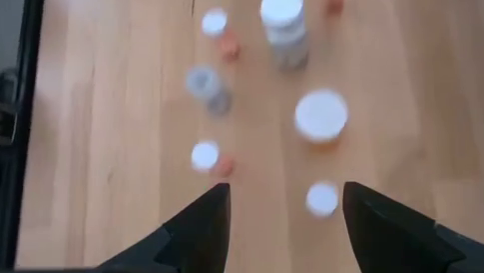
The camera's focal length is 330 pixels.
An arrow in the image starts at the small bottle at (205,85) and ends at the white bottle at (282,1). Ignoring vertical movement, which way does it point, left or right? right
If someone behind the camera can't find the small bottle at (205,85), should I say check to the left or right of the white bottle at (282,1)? left
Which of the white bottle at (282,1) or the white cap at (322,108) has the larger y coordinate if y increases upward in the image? the white bottle
